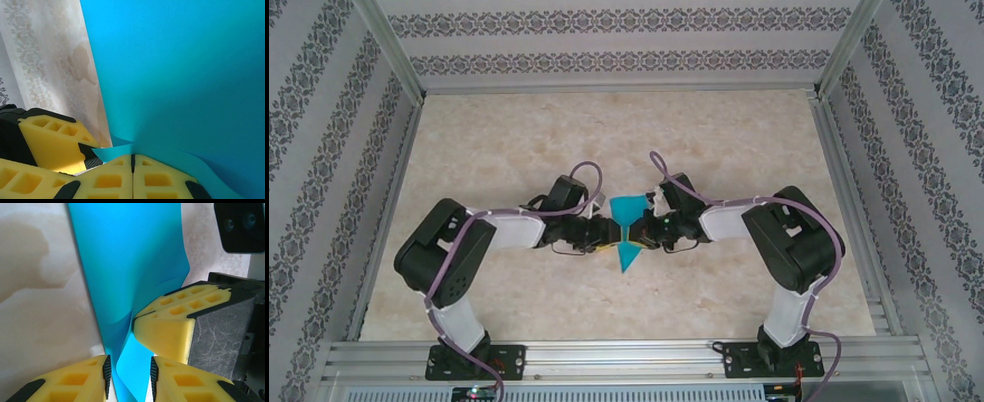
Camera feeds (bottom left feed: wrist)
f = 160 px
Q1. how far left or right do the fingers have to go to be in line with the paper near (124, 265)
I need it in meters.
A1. left 0.004

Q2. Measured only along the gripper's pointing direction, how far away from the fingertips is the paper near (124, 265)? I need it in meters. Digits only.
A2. 0.029

